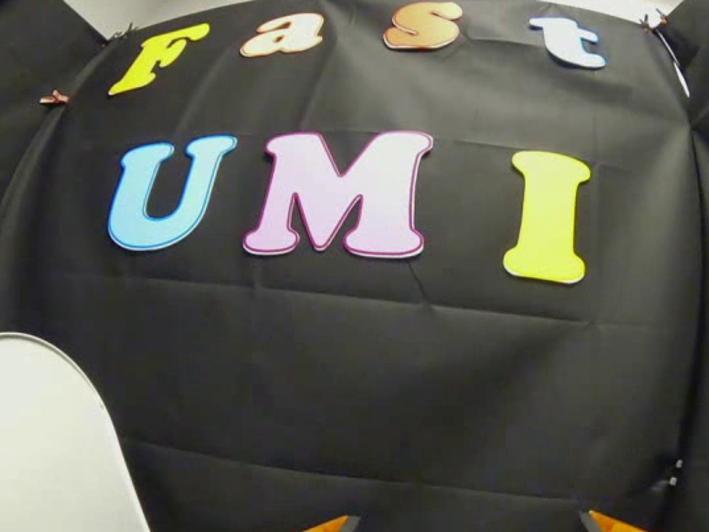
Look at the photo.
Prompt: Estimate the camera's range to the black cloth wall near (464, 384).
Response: 67.1 cm

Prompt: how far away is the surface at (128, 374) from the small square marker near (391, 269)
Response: I can't tell, because I don't see any small square marker.

